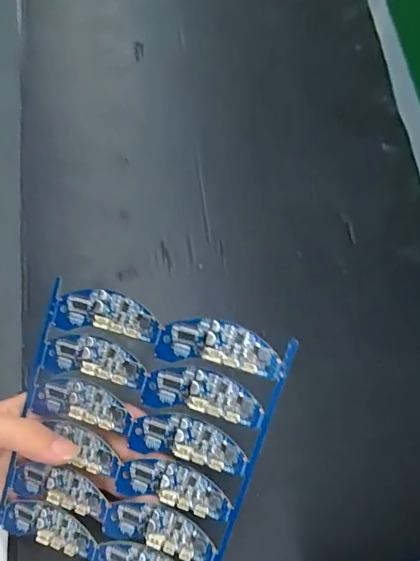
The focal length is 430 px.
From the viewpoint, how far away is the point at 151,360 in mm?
232

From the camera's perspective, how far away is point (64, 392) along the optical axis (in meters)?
0.234

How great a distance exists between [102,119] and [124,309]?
28.3 centimetres

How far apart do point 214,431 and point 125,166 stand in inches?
12.77

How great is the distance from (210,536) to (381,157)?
0.412 m

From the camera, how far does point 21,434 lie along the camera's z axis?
201 millimetres

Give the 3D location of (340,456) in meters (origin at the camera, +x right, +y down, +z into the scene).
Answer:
(0.136, 0.191, 0.441)

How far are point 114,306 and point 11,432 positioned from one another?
0.291 ft

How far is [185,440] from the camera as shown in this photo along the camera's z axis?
21.6cm

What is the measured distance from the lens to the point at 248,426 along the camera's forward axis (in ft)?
0.704

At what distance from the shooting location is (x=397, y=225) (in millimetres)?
482

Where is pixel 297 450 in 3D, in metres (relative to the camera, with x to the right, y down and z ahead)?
(0.096, 0.193, 0.459)

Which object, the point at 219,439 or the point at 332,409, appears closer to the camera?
the point at 219,439

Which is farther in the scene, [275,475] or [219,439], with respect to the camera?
[275,475]

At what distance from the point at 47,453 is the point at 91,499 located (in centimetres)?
4.2

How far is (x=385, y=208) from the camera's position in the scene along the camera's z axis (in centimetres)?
48.9

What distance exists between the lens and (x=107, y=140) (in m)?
0.466

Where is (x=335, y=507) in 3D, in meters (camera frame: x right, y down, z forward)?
(0.132, 0.242, 0.426)

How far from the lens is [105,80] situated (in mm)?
499

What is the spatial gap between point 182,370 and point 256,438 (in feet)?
0.172
